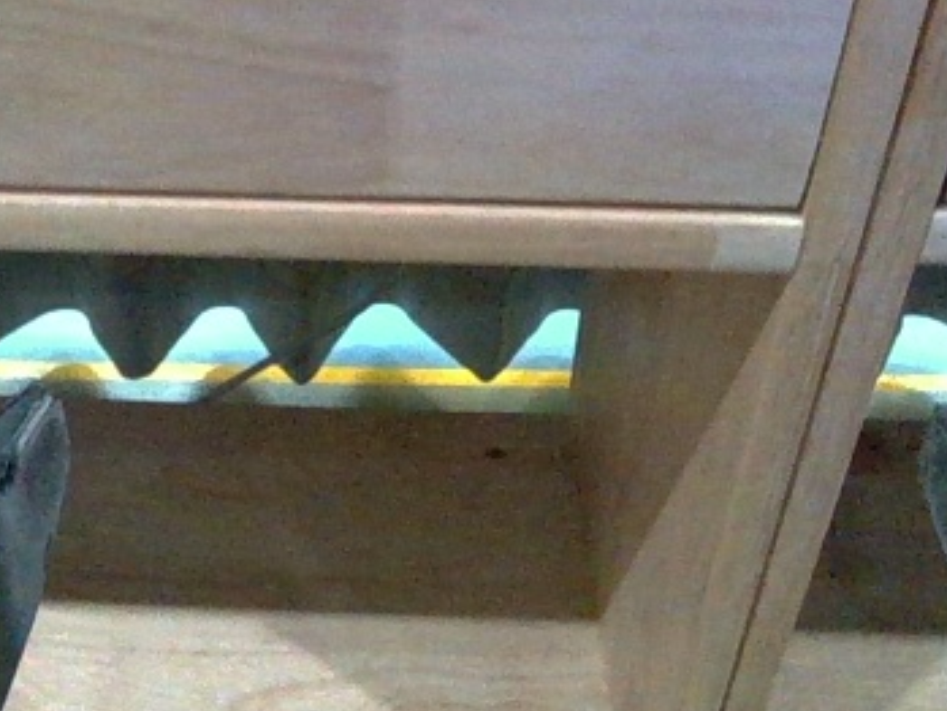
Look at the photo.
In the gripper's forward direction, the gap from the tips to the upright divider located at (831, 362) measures 19 cm.
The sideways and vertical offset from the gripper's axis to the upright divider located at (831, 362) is 13 cm right and 14 cm down.
